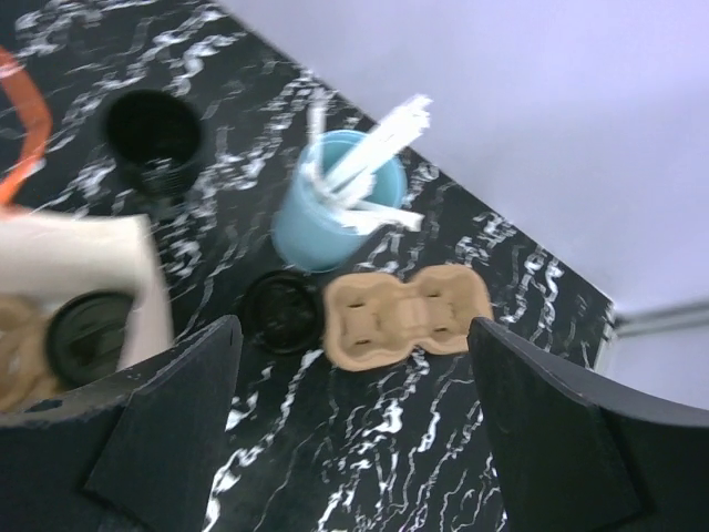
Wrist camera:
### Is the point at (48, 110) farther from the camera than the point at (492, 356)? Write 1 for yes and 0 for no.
1

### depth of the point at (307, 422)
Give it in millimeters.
494

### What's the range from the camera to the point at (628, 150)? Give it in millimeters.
486

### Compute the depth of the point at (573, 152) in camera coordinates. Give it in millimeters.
525

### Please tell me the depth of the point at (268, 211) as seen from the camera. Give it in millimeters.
549

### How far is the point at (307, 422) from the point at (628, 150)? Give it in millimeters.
478

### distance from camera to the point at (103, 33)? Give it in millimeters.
538

